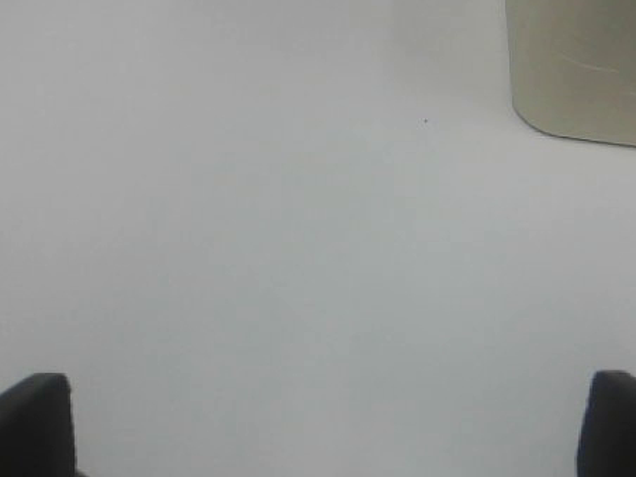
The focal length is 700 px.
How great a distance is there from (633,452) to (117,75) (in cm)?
40.2

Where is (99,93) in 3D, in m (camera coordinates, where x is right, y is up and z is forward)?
(-0.133, 0.088, 0.433)

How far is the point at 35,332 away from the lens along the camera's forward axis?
1.145 ft

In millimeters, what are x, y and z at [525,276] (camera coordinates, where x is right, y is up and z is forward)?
(109, -20, 368)

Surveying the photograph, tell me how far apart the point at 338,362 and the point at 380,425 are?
36mm

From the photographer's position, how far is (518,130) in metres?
0.423

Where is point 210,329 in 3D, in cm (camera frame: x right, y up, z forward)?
(-5.3, -4.5, 35.0)

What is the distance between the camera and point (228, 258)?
372mm

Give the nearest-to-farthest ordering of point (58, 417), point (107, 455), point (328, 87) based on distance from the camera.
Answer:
point (58, 417)
point (107, 455)
point (328, 87)

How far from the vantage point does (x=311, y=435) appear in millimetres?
323

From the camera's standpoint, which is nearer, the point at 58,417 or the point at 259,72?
the point at 58,417

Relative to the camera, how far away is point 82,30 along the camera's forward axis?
0.464 m

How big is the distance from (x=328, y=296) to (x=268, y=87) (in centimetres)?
15.0

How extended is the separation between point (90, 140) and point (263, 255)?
0.424 ft

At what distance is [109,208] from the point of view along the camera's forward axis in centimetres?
38.8

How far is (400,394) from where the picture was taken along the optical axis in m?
0.334

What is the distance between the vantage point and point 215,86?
0.436 m

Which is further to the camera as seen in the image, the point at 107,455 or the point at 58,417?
the point at 107,455

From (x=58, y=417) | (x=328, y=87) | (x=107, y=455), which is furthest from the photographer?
(x=328, y=87)

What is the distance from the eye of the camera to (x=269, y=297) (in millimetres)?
360

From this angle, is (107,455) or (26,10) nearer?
(107,455)

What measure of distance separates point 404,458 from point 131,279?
0.163 m
